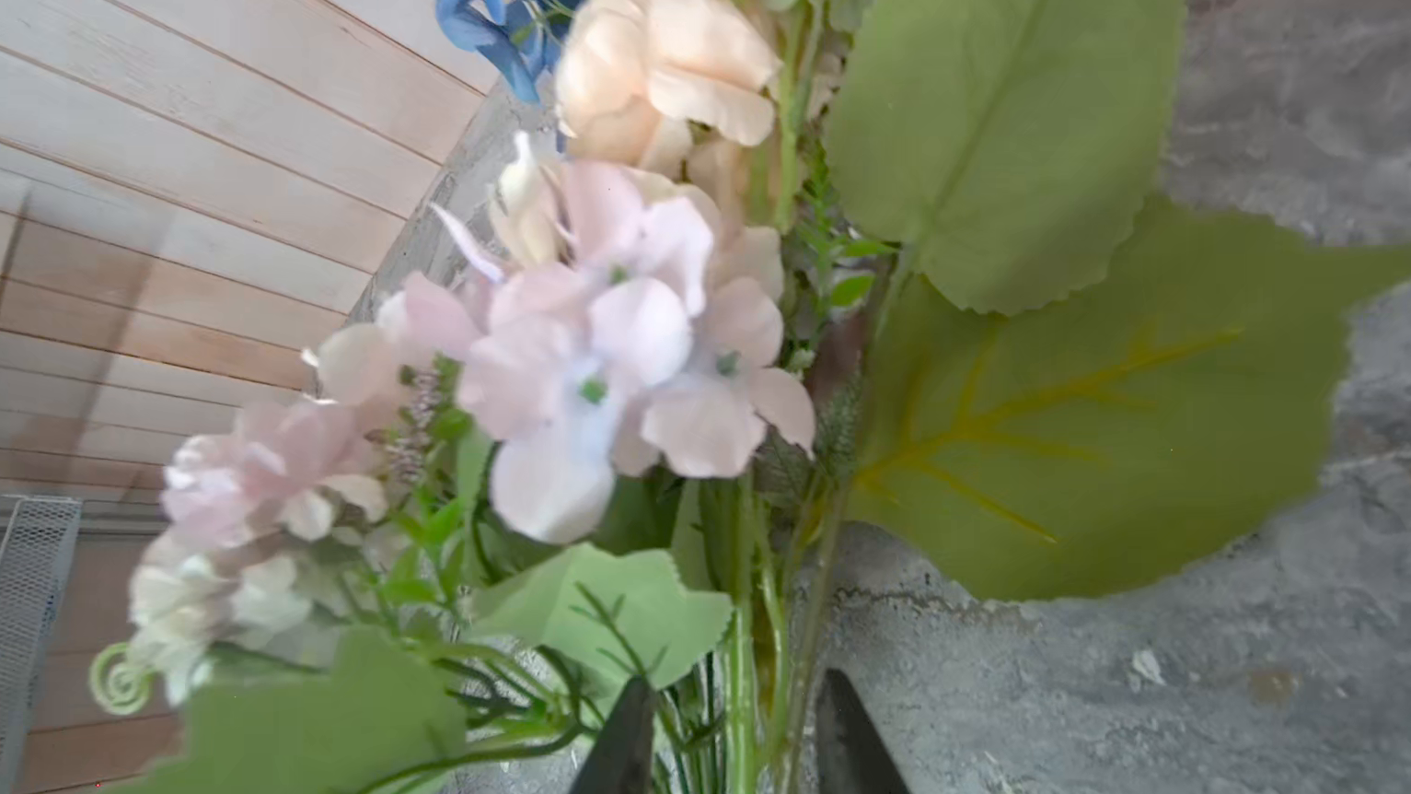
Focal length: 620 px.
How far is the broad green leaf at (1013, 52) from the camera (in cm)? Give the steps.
True size ≈ 6.2 cm
Edge pixels: (860, 31), (1174, 74)
Apparent size = √((1174 - 860)² + (74 - 31)²) = 317 px
Depth = focal length × true size / apparent size = 620 × 6.2 / 317 = 12.1 cm
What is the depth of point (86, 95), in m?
0.439
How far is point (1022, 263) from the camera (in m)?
0.138
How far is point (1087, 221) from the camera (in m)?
0.133
